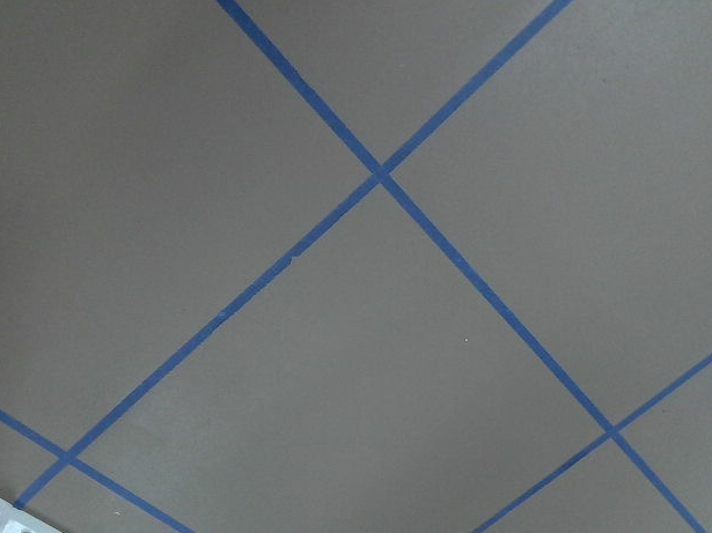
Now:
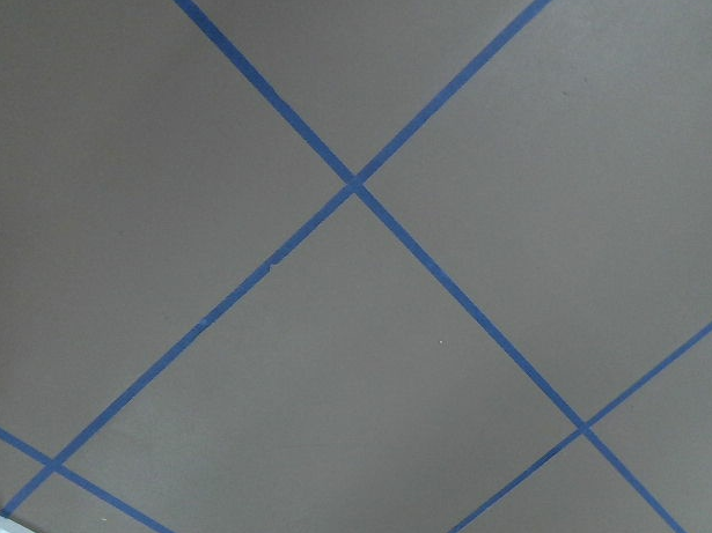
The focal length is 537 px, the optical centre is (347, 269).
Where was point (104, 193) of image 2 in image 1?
[122, 180]
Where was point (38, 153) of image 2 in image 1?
[56, 137]
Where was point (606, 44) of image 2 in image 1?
[649, 29]
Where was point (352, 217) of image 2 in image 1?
[377, 209]
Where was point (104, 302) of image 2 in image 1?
[121, 292]
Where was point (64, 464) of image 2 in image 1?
[78, 456]
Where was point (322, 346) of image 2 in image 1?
[343, 341]
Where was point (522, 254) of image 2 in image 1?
[554, 250]
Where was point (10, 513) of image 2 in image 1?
[24, 505]
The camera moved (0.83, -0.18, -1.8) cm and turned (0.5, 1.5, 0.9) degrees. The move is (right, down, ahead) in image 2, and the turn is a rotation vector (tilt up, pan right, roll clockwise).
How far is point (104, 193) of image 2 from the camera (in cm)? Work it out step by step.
Match in image 1: (122, 180)
Lens distortion: small
Corrected for the turn = (122, 180) rotated by (-0.5, -1.5, -0.9) degrees = (104, 188)
Disparity in y = 188 - 193 = -5 px, too small to triangulate
Depth ≈ 43.8 cm
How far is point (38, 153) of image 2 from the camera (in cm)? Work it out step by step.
Match in image 1: (56, 137)
Lens distortion: small
Corrected for the turn = (56, 137) rotated by (-0.5, -1.5, -0.9) degrees = (36, 145)
Disparity in y = 145 - 153 = -8 px, too small to triangulate
Depth ≈ 42.0 cm
